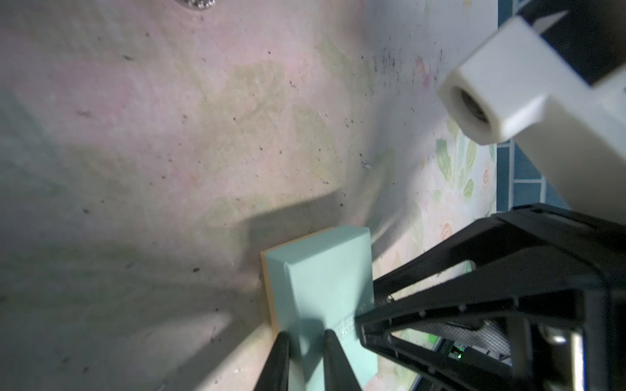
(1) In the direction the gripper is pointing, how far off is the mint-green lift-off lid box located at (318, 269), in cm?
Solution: 0.6 centimetres
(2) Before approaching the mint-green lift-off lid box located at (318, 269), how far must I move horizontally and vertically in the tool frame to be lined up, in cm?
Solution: right: 0.5 centimetres / up: 2.8 centimetres
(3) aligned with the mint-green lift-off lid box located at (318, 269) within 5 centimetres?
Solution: yes
